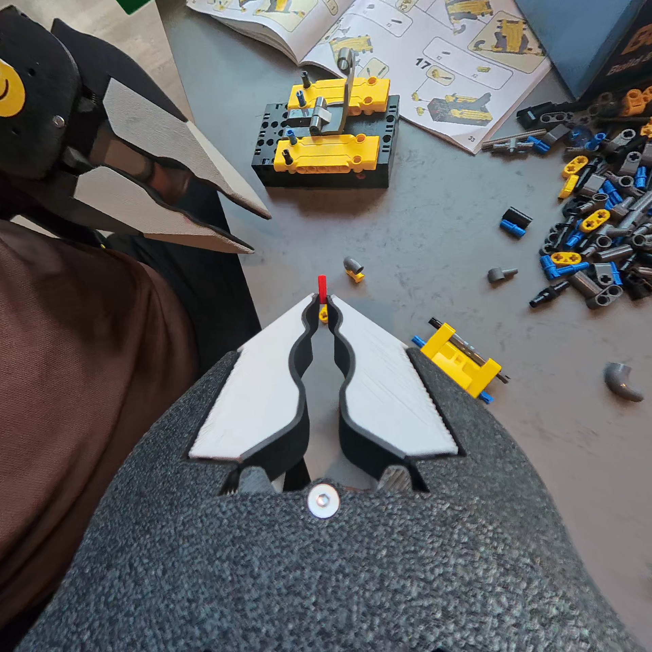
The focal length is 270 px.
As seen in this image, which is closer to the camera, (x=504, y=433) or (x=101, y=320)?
(x=504, y=433)

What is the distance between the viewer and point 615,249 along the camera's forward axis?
161mm

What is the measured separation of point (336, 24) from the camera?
0.802 ft

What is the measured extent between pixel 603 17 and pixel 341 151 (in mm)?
161

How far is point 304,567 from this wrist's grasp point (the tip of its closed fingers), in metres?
0.12

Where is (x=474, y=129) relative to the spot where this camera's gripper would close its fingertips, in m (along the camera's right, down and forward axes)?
(0.108, -0.129, 0.046)

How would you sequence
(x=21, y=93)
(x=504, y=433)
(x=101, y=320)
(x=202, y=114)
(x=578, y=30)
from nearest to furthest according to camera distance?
(x=504, y=433) < (x=21, y=93) < (x=578, y=30) < (x=101, y=320) < (x=202, y=114)

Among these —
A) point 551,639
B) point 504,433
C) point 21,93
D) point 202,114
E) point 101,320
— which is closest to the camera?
point 551,639

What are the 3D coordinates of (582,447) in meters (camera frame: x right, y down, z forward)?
(0.142, 0.067, 0.151)

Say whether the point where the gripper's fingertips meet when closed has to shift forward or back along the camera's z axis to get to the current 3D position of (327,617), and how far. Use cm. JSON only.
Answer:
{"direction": "back", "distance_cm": 11.4}

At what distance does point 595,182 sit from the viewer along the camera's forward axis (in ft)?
0.56

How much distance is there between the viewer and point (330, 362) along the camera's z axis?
0.628 ft

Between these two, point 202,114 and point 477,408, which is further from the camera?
point 202,114

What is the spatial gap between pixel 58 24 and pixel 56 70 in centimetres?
2.2

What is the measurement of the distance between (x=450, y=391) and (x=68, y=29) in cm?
24.4

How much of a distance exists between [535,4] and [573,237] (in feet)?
0.58

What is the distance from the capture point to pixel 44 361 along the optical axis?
196mm

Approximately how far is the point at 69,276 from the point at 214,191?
0.18 m

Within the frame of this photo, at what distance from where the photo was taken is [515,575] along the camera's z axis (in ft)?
0.14

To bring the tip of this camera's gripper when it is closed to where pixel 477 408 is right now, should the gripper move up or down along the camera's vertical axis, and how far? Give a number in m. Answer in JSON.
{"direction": "down", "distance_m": 0.037}

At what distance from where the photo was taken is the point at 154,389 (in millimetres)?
256

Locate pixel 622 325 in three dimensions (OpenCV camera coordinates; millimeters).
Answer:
(172, 0, 159)

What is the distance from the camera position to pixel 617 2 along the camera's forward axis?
0.15 meters

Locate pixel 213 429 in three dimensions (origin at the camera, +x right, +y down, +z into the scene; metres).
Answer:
(-0.028, 0.026, 0.069)

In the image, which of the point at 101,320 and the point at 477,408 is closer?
the point at 477,408

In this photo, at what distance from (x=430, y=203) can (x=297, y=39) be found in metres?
0.20

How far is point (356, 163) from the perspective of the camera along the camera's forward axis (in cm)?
18.1
